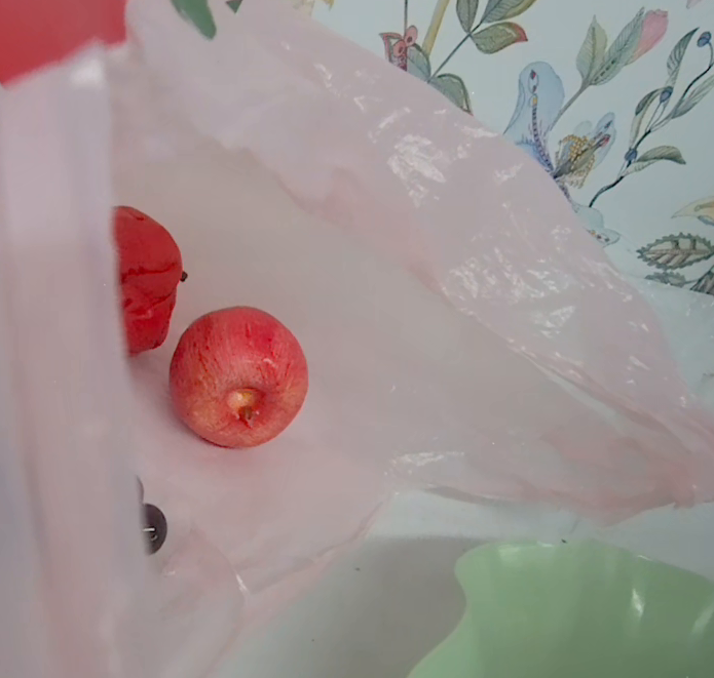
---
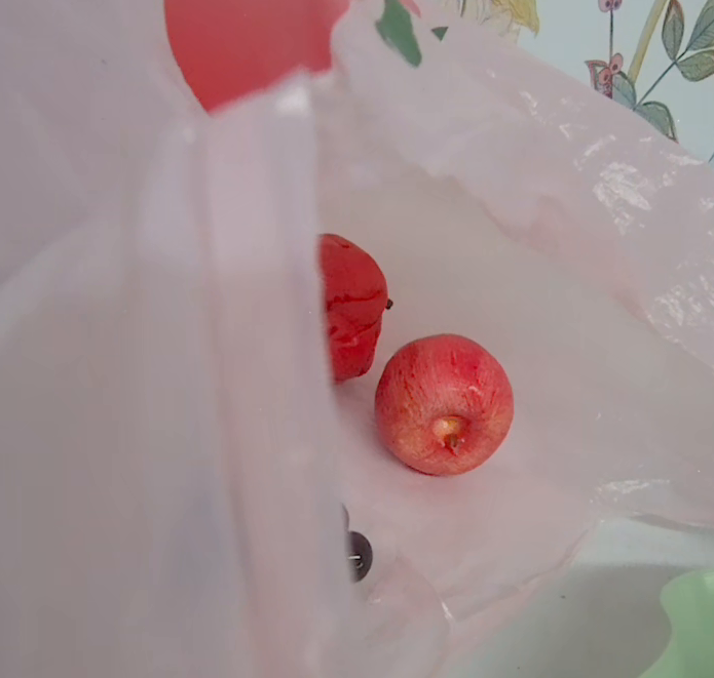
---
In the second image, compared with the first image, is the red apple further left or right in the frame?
right

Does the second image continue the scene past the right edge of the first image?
no

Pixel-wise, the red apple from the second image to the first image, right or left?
left

